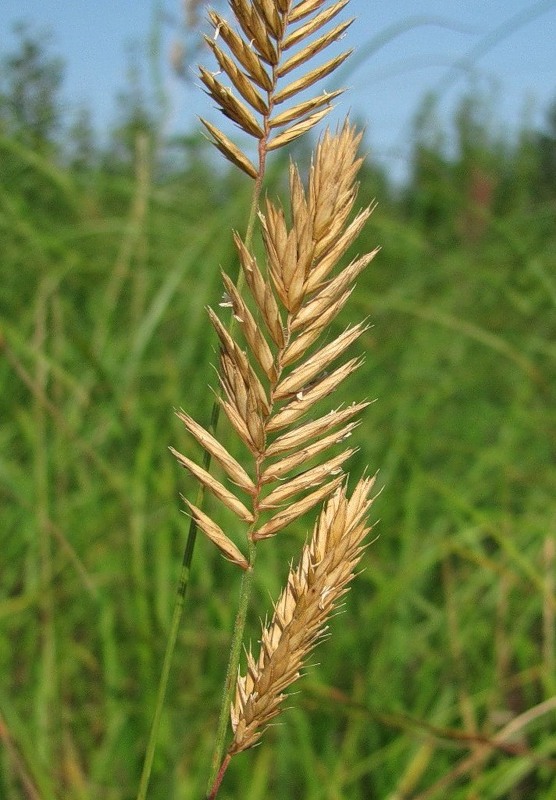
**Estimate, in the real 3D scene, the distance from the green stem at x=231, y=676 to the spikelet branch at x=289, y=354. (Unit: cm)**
They're about 5 centimetres apart.

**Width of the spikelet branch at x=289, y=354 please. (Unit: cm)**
Roughly 2 centimetres.

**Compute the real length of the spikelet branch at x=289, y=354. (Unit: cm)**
6 centimetres end to end.

